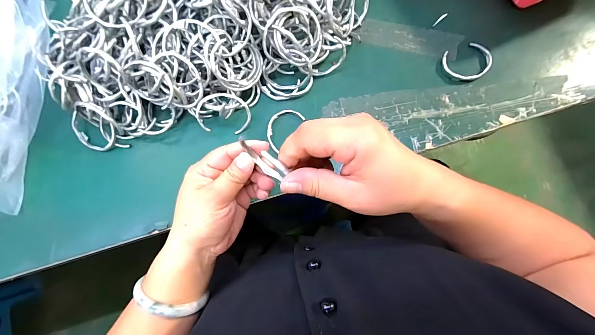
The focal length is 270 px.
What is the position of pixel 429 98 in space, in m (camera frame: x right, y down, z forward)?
(0.184, -0.096, 0.375)

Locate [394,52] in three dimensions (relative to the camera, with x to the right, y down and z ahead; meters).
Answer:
(0.140, -0.166, 0.389)

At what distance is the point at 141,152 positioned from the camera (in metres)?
0.376

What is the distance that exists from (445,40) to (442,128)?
13.6 cm

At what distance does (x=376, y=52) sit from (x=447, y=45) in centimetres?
10.2

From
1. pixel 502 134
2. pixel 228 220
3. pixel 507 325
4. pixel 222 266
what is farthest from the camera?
pixel 502 134

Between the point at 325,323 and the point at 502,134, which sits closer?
the point at 325,323

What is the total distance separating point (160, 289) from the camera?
23.6cm

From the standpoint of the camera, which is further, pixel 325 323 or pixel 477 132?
pixel 477 132

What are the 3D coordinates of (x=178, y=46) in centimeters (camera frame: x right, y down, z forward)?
(-14.5, -14.6, 32.6)

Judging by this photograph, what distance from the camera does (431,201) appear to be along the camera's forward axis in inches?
7.65

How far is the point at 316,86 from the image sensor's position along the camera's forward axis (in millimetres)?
385

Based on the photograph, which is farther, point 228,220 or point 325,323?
point 228,220

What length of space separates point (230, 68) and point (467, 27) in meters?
0.347

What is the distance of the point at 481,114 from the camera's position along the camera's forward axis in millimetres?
364

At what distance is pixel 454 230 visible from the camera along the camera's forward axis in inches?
8.87

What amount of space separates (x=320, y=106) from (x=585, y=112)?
130.0cm

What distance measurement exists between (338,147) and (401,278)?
11.1 centimetres

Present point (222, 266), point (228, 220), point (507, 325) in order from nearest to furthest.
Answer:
point (507, 325) < point (228, 220) < point (222, 266)

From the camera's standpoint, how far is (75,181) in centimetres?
36.5

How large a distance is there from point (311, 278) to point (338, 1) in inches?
14.34

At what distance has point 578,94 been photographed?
1.192ft

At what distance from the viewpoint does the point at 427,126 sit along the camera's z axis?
36.5 cm
